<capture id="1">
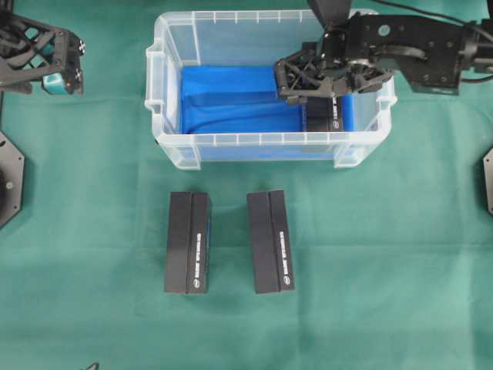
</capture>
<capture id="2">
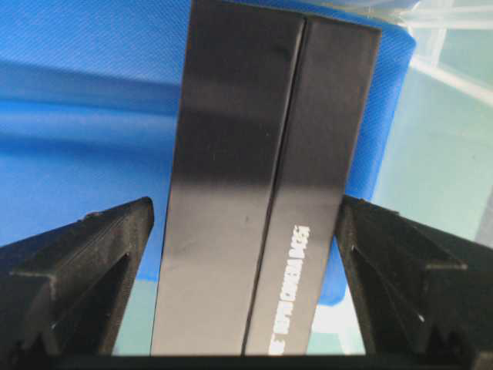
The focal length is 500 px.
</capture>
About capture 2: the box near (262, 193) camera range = 15.0 cm
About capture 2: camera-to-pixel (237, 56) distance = 13.7 cm
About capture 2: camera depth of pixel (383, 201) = 27.4 cm
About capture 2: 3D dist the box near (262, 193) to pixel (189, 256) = 3.1 cm
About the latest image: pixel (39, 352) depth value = 9.1 cm
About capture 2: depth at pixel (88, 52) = 22.0 cm
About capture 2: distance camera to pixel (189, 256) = 15.8 cm
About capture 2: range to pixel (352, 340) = 28.8 cm
